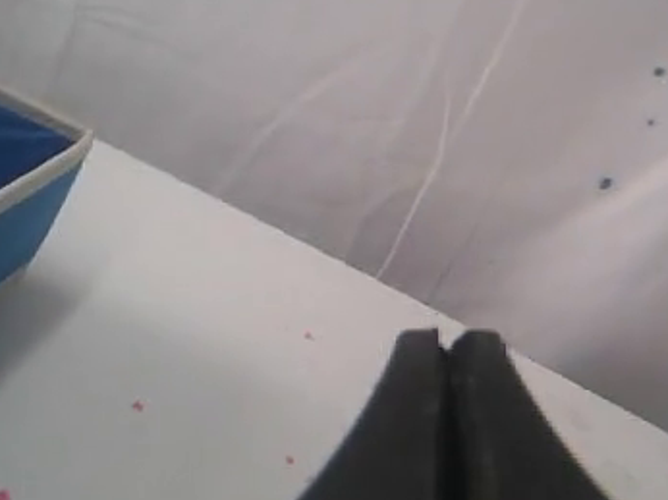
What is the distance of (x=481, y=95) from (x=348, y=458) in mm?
656

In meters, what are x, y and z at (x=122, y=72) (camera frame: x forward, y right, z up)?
(0.774, -0.168, 0.143)

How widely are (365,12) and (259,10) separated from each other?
0.08 meters

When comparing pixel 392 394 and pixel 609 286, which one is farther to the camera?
pixel 609 286

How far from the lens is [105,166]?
68.6 cm

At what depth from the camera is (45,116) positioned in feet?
1.59

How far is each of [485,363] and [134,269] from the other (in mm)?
493

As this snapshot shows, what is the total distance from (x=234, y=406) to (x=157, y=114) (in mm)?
342

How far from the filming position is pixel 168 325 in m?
0.55

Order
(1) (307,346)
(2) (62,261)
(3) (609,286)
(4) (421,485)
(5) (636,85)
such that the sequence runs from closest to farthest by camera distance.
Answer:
(4) (421,485) → (2) (62,261) → (1) (307,346) → (5) (636,85) → (3) (609,286)

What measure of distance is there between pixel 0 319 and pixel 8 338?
0.049ft

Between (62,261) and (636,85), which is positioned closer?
(62,261)

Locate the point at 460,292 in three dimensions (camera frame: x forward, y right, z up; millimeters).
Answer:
(783, 104, -35)

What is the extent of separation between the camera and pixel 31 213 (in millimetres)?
446

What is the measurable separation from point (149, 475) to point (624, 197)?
446mm

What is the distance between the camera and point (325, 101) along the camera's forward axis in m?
0.75

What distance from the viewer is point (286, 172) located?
0.77 m

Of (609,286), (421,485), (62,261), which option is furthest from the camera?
(609,286)

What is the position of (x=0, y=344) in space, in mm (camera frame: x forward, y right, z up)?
(463, -150, -41)

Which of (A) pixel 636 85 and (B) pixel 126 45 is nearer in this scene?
(A) pixel 636 85

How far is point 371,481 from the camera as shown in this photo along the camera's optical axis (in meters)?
0.09

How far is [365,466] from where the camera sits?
87mm

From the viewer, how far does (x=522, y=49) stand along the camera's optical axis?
0.70 metres
